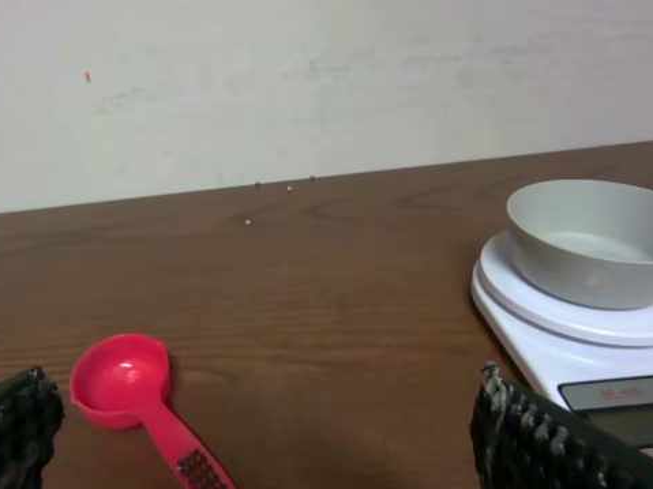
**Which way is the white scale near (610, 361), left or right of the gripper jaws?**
Right

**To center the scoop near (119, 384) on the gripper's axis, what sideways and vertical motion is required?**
Left by 4.2 inches, down by 6.1 inches

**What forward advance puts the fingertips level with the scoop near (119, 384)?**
6.6 inches

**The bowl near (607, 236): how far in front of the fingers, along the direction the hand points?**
9.5 inches

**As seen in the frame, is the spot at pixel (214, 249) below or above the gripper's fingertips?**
Above

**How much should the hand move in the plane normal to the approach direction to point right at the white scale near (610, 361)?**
Right by 8.3 inches, down by 4.4 inches

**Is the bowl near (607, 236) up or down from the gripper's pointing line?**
Down

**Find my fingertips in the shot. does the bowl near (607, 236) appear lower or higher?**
Higher

